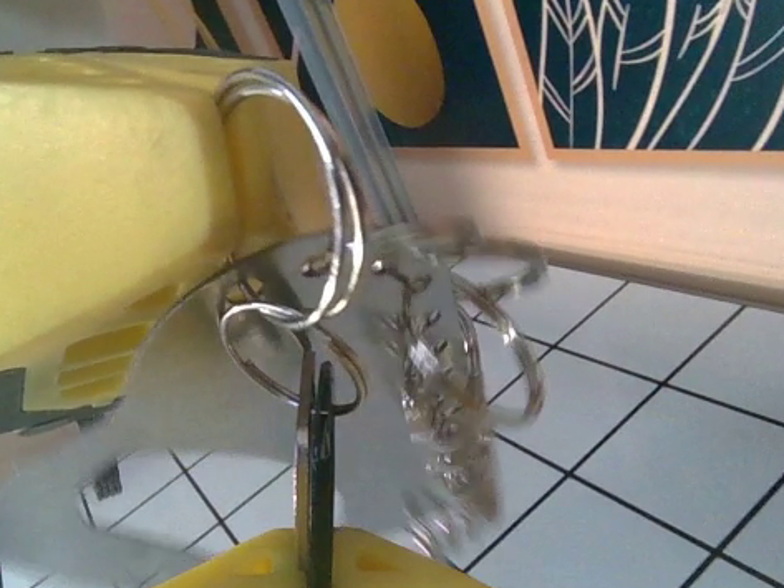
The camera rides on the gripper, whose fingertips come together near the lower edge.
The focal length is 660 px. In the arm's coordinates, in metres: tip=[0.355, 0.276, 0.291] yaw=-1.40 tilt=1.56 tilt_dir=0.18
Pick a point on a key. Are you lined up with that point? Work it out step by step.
Key: at (317, 421)
Spot straight below the gripper: (319, 569)
Error right in the picture ≈ 0.010 m
Error up in the picture ≈ 0.000 m
Picture right, in the arm's axes = (cos(yaw), sin(yaw)) = (cos(-1.40), sin(-1.40)) = (0.170, -0.985)
Picture up, in the arm's axes = (-sin(yaw), cos(yaw)) = (0.985, 0.170)
Move = error right * picture right + error up * picture up = 0.010 * (0.170, -0.985) + 0.000 * (0.985, 0.170) = (0.002, -0.010) m
Goal = tip + move = (0.355, 0.276) + (0.002, -0.010) = (0.357, 0.266) m
Length of the move = sqrt(0.002^2 + (-0.010)^2) = 0.010 m
Lined up (within 0.02 m)? 0.010 < 0.02, so yes
